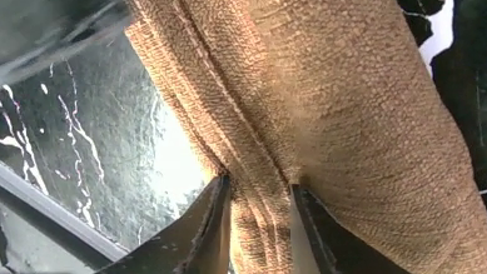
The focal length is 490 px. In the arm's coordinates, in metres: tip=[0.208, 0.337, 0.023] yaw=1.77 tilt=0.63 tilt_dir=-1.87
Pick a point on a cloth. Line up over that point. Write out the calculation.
Cloth: at (269, 35)
Going straight down, the gripper lands at: (259, 195)
Offset right in the picture ≈ 0.007 m
Offset up in the picture ≈ 0.056 m
Picture right, in the arm's axes = (cos(yaw), sin(yaw)) = (cos(1.77), sin(1.77)) = (-0.198, 0.980)
Picture up, in the arm's axes = (-sin(yaw), cos(yaw)) = (-0.980, -0.198)
Move = offset right × picture right + offset up × picture up = 0.007 × (-0.198, 0.980) + 0.056 × (-0.980, -0.198) = (-0.056, -0.004) m
Goal = tip + move = (0.208, 0.337) + (-0.056, -0.004) = (0.152, 0.333) m
Distance to move = √((-0.056)² + (-0.004)²) = 0.056 m
Lined up already (within 0.02 m)? 0.056 ≥ 0.02, so no
